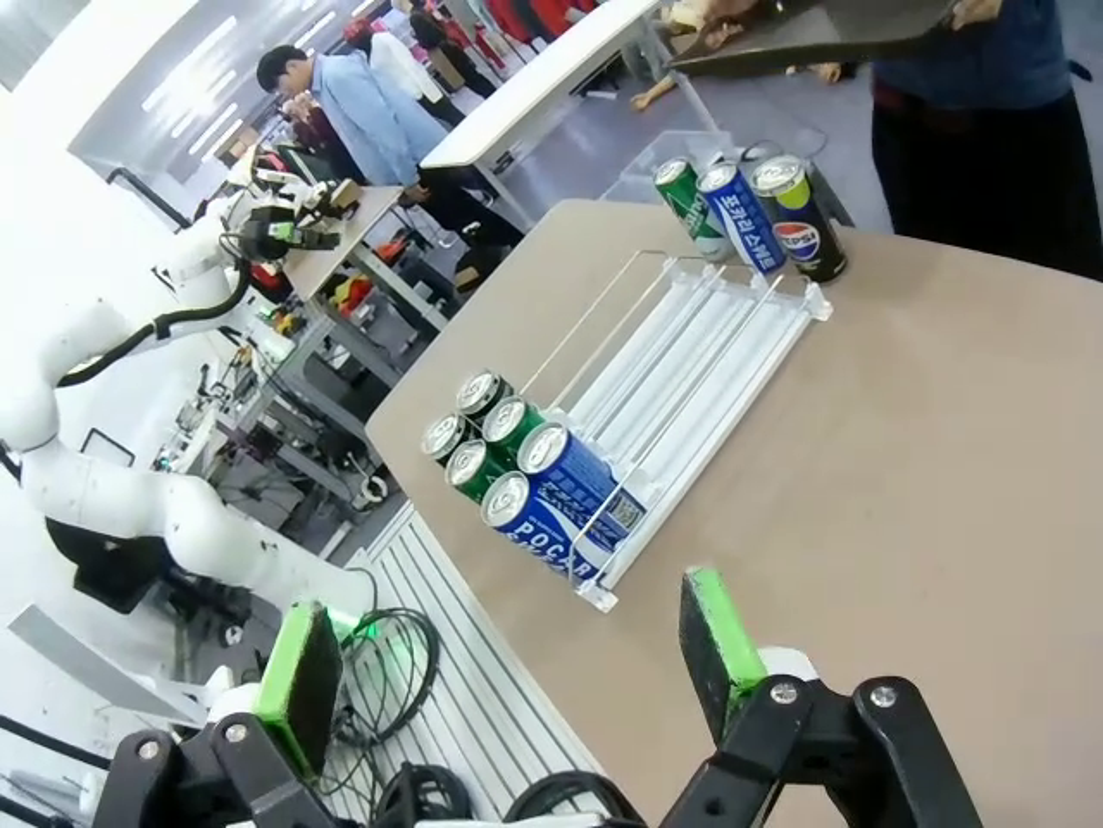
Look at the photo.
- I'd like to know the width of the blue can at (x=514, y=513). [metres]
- 0.043 m
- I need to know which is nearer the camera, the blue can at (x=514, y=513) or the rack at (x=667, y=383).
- the blue can
